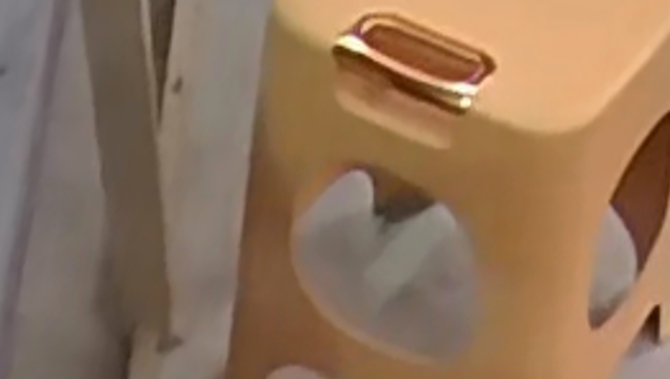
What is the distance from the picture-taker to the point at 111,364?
1.545 m

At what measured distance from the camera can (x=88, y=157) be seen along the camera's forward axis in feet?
4.738

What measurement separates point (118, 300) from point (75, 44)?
31.1 centimetres

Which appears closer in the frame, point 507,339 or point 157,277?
point 507,339

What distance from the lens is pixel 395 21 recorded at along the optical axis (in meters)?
1.193

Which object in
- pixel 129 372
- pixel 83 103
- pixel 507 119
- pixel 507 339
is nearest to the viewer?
pixel 507 119

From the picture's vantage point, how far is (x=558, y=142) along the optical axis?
3.671 ft

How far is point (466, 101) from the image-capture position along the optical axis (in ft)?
3.760

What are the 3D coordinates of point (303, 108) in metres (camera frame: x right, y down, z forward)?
(-0.025, -0.064, 1.214)

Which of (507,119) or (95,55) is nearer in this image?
(507,119)

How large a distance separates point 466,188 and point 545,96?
91 millimetres

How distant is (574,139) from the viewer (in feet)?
3.700

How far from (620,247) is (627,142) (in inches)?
17.92

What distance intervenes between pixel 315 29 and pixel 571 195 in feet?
0.782

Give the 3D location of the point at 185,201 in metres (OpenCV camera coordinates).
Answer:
(-0.155, 0.012, 1.598)

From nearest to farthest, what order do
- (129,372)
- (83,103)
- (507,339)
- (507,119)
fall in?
(507,119) → (507,339) → (83,103) → (129,372)

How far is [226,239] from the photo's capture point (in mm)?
1637

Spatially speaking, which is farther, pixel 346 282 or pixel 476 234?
pixel 346 282

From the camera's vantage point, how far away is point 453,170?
1122 mm

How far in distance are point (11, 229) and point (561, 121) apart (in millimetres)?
544

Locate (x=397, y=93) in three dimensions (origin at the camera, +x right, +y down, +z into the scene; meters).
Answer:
(0.048, -0.074, 1.171)

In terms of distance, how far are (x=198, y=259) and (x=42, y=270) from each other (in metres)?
0.192

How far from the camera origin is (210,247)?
1.626 meters
